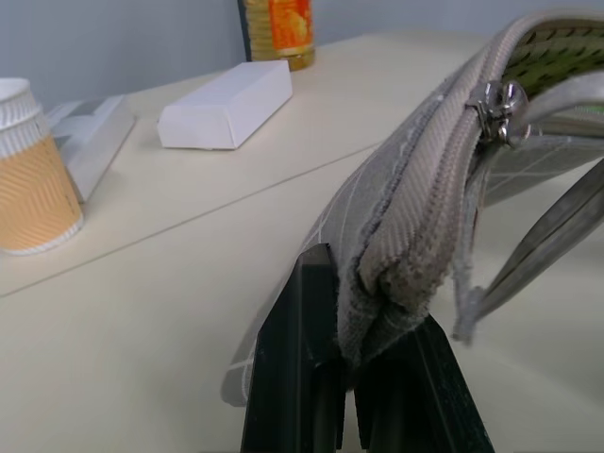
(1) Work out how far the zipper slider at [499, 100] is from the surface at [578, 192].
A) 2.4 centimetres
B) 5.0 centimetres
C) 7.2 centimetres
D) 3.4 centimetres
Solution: C) 7.2 centimetres
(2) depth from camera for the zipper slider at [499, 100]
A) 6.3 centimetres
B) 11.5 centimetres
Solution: A) 6.3 centimetres
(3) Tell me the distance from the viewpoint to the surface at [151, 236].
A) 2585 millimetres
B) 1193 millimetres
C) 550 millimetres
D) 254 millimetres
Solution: D) 254 millimetres
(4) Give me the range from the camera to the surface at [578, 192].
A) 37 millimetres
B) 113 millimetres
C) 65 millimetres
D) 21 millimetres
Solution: B) 113 millimetres
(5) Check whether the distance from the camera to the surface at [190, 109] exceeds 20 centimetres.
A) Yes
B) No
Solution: A) Yes
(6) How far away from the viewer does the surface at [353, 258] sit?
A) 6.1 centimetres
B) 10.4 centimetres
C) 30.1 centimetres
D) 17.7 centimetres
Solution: A) 6.1 centimetres
